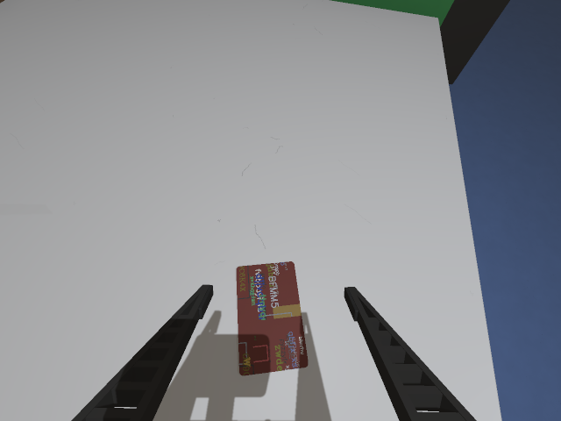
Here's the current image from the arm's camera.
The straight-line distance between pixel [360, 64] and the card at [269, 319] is 39.3 cm.
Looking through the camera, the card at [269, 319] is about 22.0 cm away.
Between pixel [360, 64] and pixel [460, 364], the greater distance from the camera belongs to pixel [360, 64].
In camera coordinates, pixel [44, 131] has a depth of 30.9 cm.
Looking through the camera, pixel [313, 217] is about 27.0 cm away.
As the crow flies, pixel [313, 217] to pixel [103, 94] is 32.1 cm.
